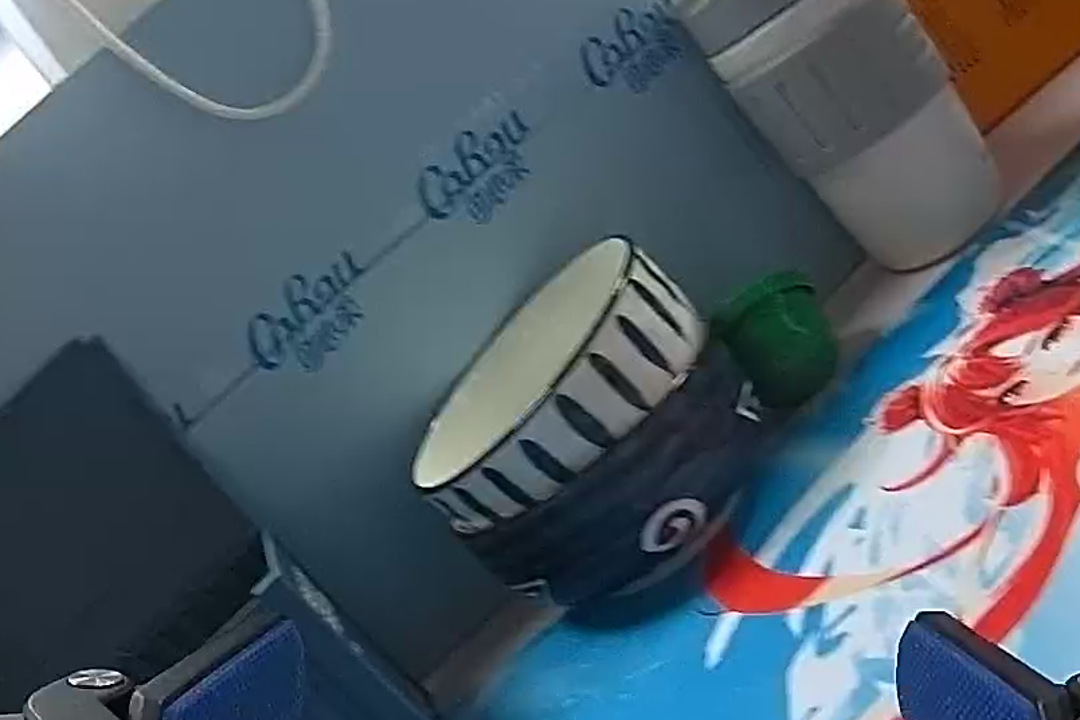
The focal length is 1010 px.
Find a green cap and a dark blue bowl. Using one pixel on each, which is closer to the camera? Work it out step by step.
Green cap: at (779, 331), depth ≈ 35.1 cm
Dark blue bowl: at (632, 527), depth ≈ 29.4 cm
Depths: 29.4 < 35.1
Answer: dark blue bowl
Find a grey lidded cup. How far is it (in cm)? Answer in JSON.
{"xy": [834, 83], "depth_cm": 35.1}
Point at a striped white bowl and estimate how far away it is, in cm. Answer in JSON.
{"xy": [566, 384], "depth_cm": 28.3}
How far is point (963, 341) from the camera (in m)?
0.311
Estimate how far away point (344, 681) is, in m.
0.257
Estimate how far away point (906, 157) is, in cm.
36.3
